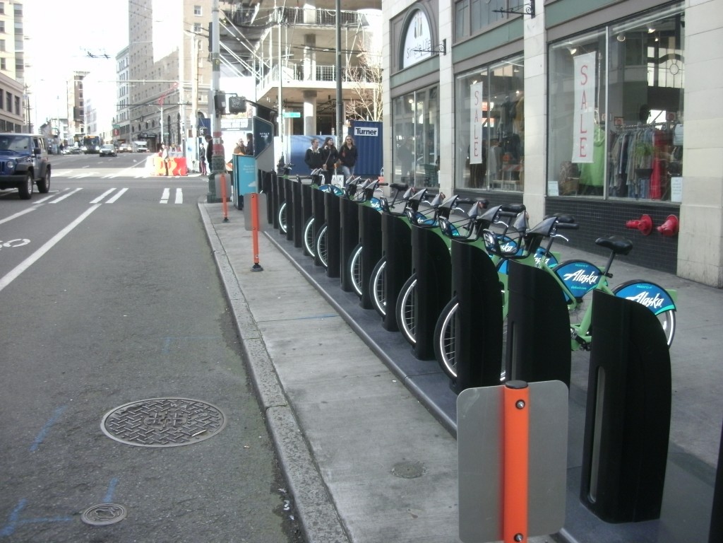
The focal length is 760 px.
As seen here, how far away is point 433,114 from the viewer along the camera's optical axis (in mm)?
18406

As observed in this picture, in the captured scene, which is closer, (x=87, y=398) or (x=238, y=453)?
(x=238, y=453)

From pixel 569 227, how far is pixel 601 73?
6.13 metres

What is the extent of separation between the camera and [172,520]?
152 inches

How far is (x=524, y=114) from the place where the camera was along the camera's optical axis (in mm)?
13602

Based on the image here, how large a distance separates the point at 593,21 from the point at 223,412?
8736 millimetres

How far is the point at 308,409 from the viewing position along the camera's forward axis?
17.2ft

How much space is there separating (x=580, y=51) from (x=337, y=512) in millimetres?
9998

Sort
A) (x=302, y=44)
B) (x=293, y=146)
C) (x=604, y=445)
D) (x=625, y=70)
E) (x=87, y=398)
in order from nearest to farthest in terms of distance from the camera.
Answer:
(x=604, y=445)
(x=87, y=398)
(x=625, y=70)
(x=293, y=146)
(x=302, y=44)

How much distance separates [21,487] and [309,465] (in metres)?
1.58

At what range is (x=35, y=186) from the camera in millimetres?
28578

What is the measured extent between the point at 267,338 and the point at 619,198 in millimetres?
6155

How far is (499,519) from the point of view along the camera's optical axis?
8.27ft

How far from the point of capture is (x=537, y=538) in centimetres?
353

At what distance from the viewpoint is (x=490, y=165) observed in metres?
15.3

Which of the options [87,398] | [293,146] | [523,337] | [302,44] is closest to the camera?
[523,337]

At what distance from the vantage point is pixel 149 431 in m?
5.05

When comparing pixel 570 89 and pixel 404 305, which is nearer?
pixel 404 305

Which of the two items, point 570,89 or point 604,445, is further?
point 570,89

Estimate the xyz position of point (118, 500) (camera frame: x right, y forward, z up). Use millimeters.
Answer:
(-1294, 4059, -1219)

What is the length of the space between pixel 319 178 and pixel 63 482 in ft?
28.8

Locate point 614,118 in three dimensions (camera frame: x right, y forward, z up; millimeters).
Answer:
(3676, 11078, 2220)

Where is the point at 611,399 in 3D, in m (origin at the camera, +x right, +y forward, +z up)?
(1.12, 3.41, -0.57)
